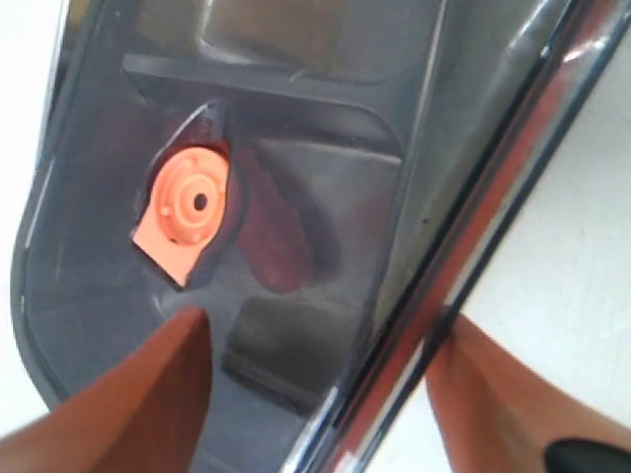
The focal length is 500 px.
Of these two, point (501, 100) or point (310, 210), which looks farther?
point (310, 210)

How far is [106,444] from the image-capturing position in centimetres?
6.6

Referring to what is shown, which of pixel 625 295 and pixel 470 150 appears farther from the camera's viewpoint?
pixel 470 150

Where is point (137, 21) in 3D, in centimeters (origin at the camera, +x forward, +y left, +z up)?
(20.1, 7.3, 8.8)

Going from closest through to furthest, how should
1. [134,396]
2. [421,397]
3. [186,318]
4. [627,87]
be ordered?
[134,396], [186,318], [627,87], [421,397]

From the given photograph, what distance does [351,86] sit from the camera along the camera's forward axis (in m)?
0.147

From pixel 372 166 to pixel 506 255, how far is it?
5.8 cm

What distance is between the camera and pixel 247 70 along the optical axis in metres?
0.165

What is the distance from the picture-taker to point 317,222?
20.2 centimetres

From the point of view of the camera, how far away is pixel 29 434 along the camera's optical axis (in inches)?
2.72

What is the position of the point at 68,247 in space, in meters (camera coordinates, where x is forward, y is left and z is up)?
(0.212, 0.104, -0.005)

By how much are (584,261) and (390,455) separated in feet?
0.320

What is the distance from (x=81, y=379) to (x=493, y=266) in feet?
0.524

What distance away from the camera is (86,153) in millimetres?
207

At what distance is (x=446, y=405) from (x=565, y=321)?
8.1 cm

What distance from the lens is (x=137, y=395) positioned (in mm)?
80

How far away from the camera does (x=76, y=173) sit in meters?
0.207

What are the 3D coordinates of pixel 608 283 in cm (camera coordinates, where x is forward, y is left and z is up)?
(15.9, -9.2, -1.4)

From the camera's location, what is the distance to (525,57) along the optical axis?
0.169 m

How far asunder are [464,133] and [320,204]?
61mm

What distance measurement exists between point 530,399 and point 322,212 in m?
0.131

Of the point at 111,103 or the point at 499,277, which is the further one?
the point at 111,103

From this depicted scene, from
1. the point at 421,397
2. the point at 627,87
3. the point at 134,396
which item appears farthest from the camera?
the point at 421,397
